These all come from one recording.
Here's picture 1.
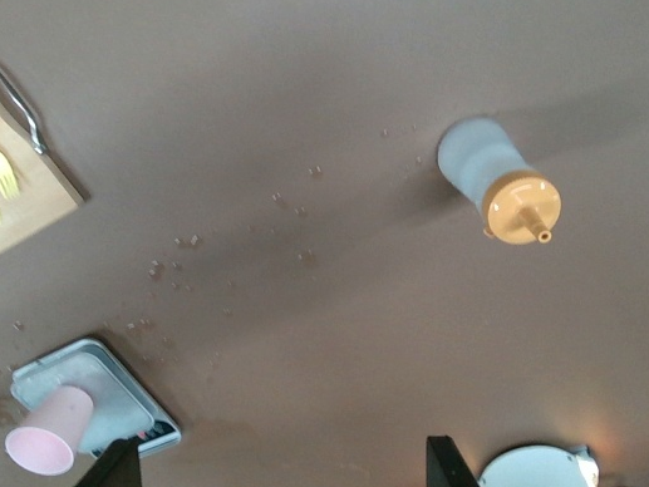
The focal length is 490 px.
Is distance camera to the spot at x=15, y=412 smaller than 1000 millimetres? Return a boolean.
true

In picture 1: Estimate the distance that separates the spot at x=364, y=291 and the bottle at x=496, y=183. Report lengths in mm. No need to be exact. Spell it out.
two hundred forty-nine millimetres

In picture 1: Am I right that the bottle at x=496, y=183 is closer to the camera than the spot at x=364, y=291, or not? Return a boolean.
true

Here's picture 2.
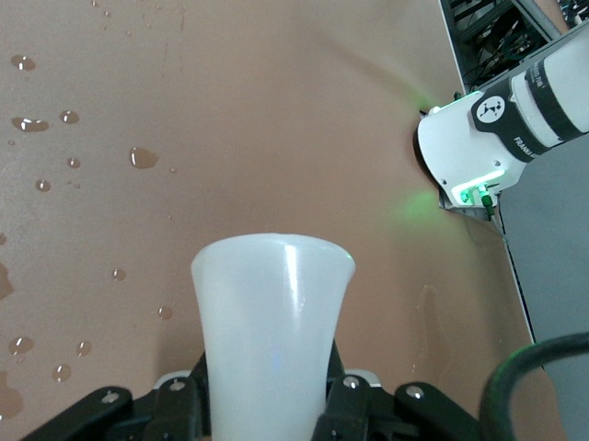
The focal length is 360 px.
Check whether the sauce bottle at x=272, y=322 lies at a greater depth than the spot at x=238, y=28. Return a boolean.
false

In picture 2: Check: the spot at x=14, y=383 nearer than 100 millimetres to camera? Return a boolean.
false

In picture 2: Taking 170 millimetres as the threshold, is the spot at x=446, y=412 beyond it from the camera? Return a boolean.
false

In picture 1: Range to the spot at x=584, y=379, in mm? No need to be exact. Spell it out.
six hundred thirty-five millimetres

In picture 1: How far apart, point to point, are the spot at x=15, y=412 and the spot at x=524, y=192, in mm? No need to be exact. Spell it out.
seven hundred thirty-seven millimetres

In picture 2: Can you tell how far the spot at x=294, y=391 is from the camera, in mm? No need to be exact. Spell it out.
one hundred eighteen millimetres

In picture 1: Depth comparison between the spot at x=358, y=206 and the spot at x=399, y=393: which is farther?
the spot at x=399, y=393

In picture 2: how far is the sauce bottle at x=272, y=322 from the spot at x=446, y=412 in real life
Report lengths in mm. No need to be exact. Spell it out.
fifty-eight millimetres

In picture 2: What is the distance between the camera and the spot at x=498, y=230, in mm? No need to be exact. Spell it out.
six hundred fifty-two millimetres

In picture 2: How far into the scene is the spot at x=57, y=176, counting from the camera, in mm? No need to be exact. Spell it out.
two hundred forty-nine millimetres

